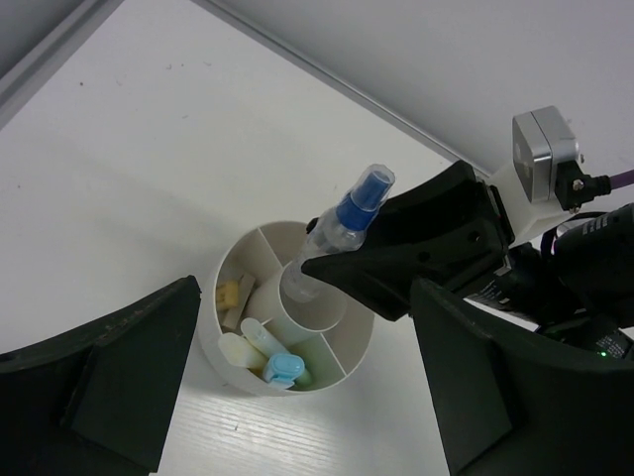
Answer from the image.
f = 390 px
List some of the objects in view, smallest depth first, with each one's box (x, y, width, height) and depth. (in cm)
white plastic tube: [218, 333, 50, 37], 27.7 cm
white plastic tube: [241, 317, 48, 41], 28.1 cm
white round divided organizer: [198, 222, 176, 174], 37.3 cm

